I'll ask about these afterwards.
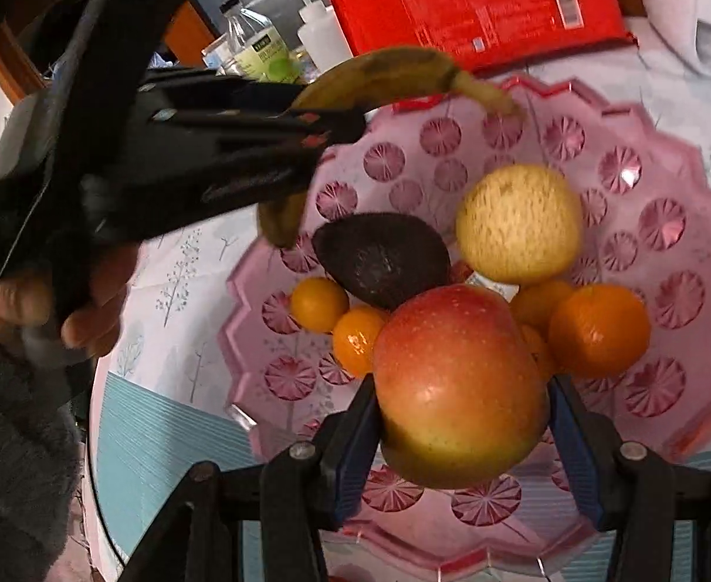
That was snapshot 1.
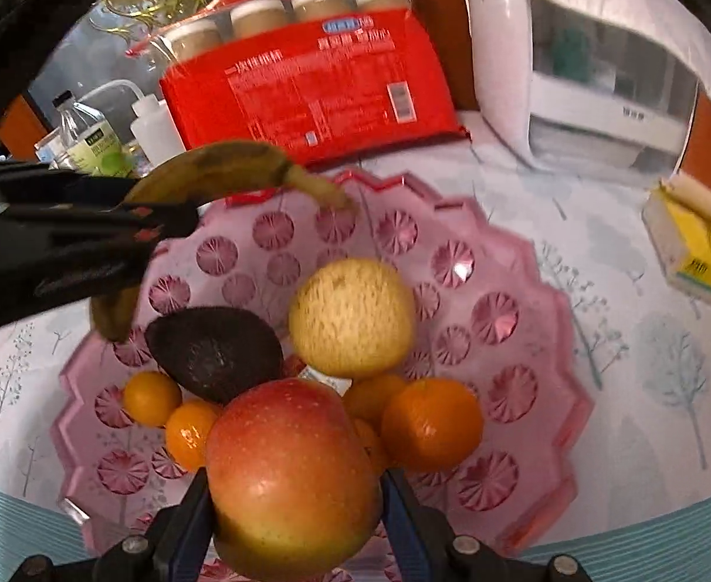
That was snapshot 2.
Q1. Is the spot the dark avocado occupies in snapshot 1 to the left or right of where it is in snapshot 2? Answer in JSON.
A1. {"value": "right"}

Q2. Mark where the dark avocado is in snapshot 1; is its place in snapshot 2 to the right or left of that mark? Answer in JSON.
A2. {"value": "left"}

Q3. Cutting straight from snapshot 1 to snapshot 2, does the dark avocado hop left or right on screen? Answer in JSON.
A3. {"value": "left"}

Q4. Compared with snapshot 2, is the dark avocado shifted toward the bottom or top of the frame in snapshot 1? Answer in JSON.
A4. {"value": "top"}

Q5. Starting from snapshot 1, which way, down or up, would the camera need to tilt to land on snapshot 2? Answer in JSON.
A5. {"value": "up"}

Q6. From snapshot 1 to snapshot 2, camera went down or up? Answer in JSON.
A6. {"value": "up"}

